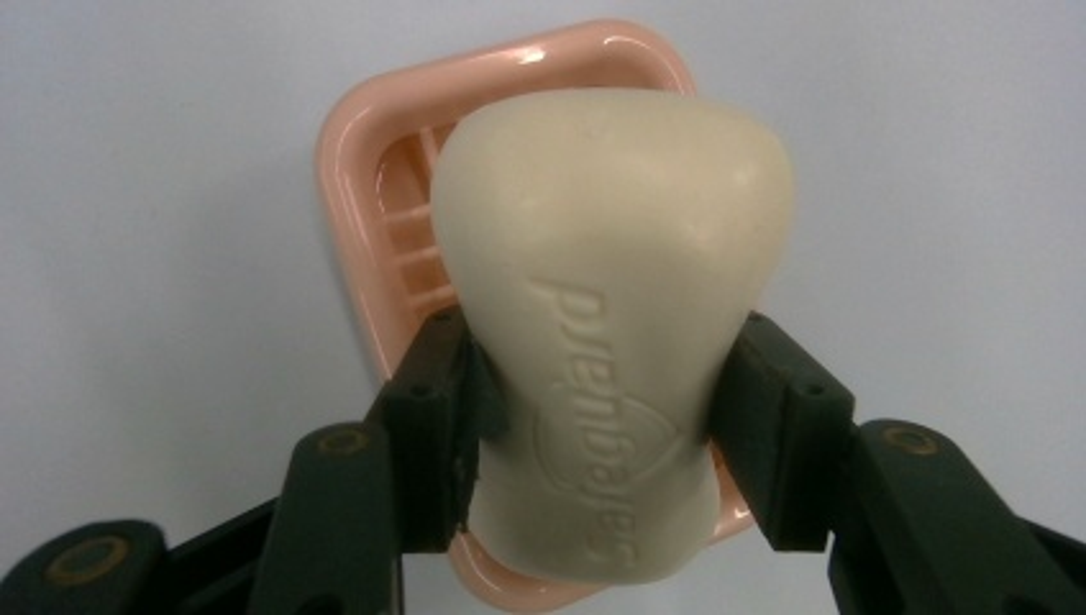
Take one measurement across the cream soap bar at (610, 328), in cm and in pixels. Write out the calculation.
True span ≈ 8.0 cm
Opposite edges: (610, 90), (610, 582)
Span in the image = 582 − 90 = 492 px
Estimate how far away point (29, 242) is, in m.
0.135
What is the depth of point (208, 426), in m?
0.146
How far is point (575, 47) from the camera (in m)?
0.130
